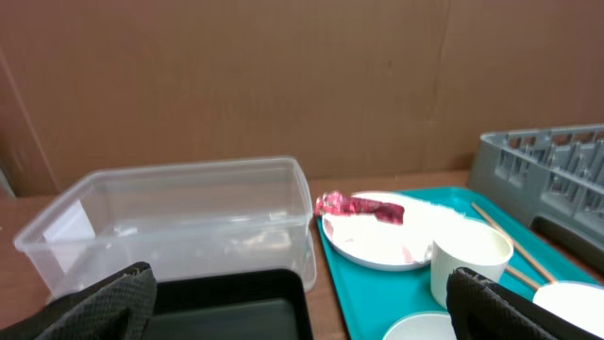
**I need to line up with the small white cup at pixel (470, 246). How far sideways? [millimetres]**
195 millimetres to the right, more or less.

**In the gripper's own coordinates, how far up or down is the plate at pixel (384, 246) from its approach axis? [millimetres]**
The up/down move of the end effector in its own frame that lines it up with the plate at pixel (384, 246) is 212 millimetres down.

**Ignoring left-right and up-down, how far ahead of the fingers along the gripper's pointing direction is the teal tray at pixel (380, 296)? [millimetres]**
I'd say 190 millimetres.

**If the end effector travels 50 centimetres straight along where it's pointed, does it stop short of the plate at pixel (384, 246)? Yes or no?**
no

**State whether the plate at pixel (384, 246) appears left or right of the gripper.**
Going by the photo, right.

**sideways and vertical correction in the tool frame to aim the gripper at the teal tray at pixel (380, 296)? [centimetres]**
You'd move 9.3 centimetres to the right and 22.1 centimetres down.

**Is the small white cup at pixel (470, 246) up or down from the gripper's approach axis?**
Shift down.

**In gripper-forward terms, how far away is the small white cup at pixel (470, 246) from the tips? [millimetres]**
That'd be 210 millimetres.

